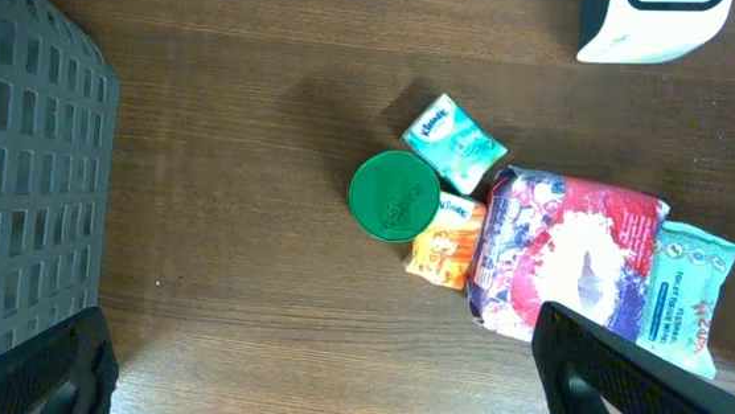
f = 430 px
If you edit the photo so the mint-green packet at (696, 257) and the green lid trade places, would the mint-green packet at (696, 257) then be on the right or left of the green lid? left
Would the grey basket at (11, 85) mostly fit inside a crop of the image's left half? yes
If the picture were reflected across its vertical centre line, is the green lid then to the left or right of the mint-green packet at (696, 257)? right
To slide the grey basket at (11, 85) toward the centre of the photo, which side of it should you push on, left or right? left
